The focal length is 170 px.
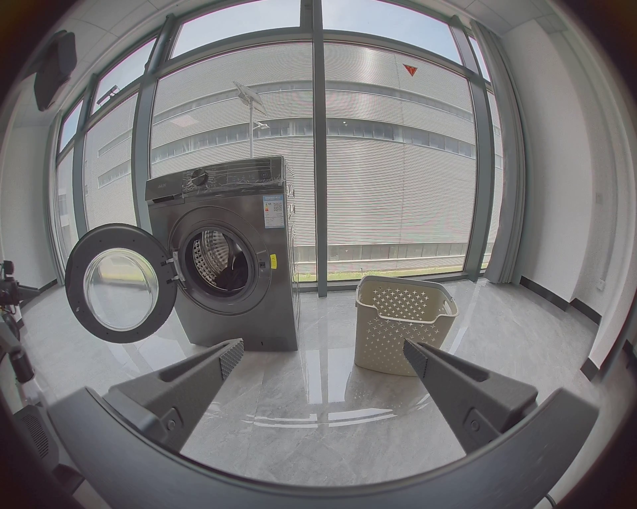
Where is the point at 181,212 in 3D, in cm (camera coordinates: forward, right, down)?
(51.9, -50.4, -15.3)

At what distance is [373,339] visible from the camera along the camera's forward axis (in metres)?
0.59

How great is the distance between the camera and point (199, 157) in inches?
39.89

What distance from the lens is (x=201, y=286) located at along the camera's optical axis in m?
0.65

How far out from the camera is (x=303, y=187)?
3.698 ft

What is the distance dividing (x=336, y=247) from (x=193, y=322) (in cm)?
101.0

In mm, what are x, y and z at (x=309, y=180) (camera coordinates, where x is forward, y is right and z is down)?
(1121, -67, -504)

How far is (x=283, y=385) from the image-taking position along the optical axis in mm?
586

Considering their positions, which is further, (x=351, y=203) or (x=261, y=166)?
(x=351, y=203)

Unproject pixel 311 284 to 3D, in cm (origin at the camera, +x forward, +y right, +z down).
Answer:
(131.5, -6.0, 23.4)

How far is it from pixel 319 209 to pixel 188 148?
1.11 meters

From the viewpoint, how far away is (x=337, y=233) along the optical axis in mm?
1210

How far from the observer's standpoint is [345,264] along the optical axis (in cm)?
132.9

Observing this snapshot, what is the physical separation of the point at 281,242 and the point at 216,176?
0.31 m

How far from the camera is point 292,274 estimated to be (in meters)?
0.66

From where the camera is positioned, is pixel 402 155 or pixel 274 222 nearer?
pixel 274 222

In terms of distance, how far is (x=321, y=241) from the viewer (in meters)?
1.11

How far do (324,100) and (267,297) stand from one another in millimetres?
1138

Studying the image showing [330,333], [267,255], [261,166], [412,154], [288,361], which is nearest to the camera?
[261,166]

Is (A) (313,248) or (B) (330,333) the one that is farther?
(A) (313,248)

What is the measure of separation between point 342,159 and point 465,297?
1.41m

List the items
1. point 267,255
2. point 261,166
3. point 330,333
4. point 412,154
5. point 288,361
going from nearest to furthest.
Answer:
point 261,166, point 267,255, point 288,361, point 330,333, point 412,154

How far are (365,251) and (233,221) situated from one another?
3.277 feet
